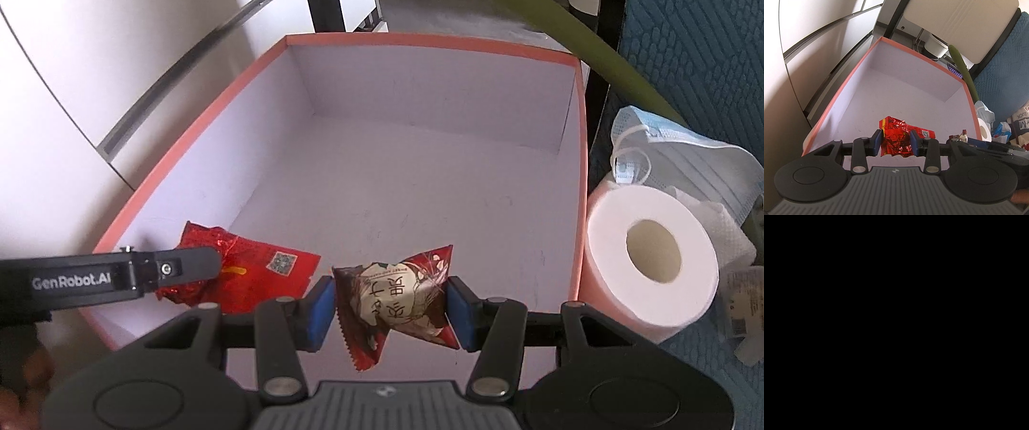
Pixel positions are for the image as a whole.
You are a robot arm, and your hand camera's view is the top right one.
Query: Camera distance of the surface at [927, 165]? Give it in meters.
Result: around 0.066 m
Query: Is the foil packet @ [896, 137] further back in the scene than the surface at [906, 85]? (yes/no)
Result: no
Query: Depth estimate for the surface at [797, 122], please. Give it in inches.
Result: around 11.1 in
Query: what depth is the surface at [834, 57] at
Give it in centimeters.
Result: around 39.4 cm
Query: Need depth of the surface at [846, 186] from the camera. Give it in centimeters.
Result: around 4.7 cm
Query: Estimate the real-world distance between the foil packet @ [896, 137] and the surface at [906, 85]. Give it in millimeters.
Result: around 286 mm
